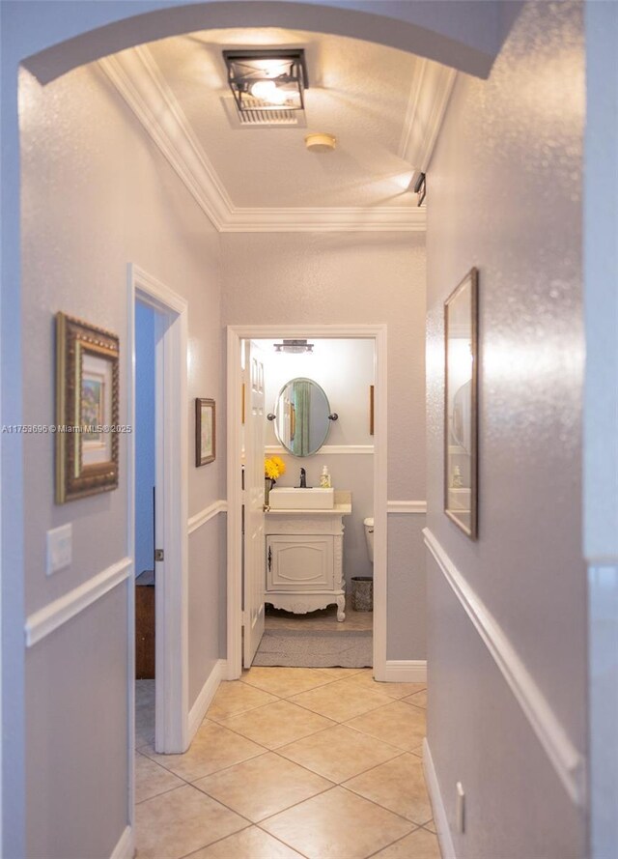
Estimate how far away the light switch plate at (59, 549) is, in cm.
189.5
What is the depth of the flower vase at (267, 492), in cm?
594.1
